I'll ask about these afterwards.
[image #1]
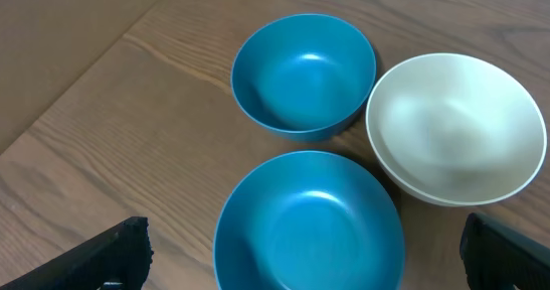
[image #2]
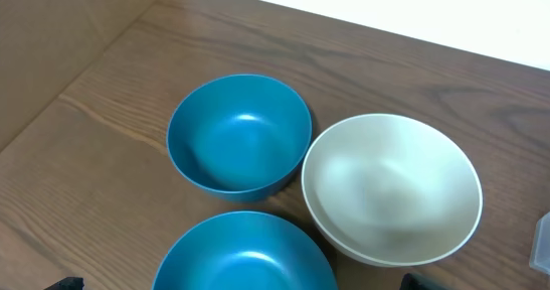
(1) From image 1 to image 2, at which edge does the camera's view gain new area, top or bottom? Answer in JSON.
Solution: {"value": "top"}
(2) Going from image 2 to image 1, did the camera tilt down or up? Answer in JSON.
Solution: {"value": "down"}
